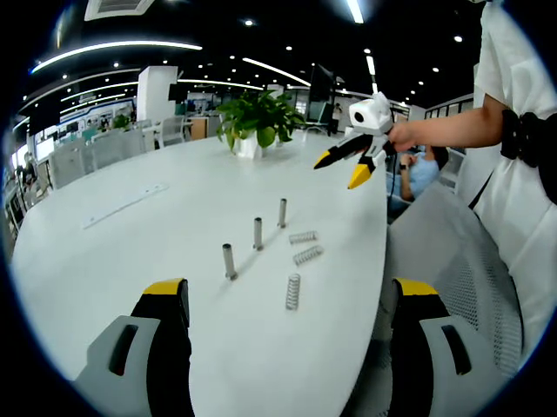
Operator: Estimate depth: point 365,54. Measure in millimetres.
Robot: In this image, the depth of point 365,54 is roughly 2942 millimetres.
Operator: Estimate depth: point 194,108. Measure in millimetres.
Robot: In this image, the depth of point 194,108 is roughly 5185 millimetres.
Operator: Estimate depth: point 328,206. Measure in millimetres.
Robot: In this image, the depth of point 328,206 is roughly 453 millimetres.
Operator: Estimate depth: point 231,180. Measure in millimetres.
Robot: In this image, the depth of point 231,180 is roughly 541 millimetres.
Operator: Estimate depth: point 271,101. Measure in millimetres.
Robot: In this image, the depth of point 271,101 is roughly 643 millimetres.
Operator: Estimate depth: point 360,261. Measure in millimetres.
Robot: In this image, the depth of point 360,261 is roughly 289 millimetres.
